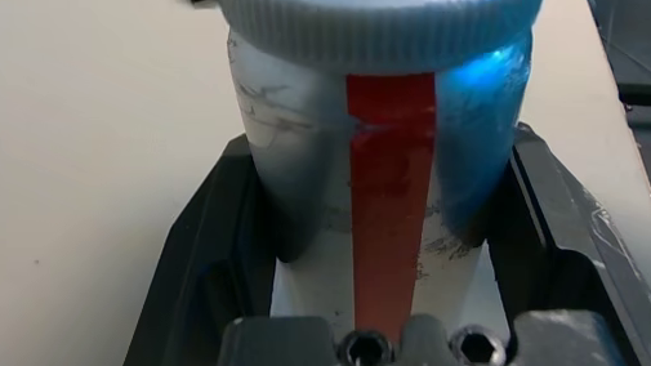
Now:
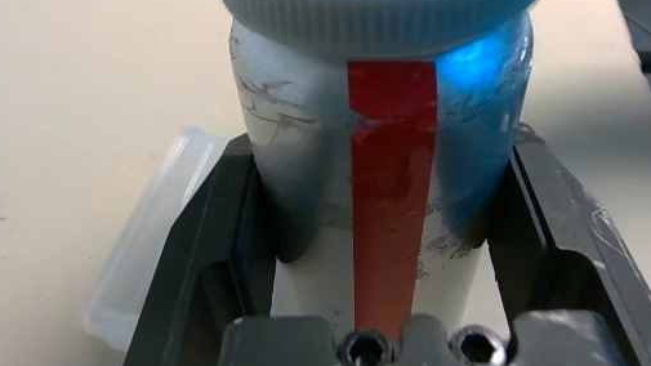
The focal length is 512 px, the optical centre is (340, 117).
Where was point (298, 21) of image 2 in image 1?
moved
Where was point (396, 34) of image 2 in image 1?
moved
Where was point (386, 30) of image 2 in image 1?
moved
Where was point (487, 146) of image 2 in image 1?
on the gripper
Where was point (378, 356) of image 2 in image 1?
on the gripper
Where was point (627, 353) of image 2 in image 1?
on the gripper
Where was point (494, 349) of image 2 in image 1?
on the gripper
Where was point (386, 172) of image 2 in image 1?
moved
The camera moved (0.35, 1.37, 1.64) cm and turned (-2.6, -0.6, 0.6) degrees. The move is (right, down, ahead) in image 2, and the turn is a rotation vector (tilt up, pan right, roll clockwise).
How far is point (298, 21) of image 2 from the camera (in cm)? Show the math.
In image 1: it moved, so can't triangulate
Depth by eye ≈ 6.6 cm
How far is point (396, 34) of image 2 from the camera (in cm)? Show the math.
In image 1: it moved, so can't triangulate
Depth by eye ≈ 6.5 cm
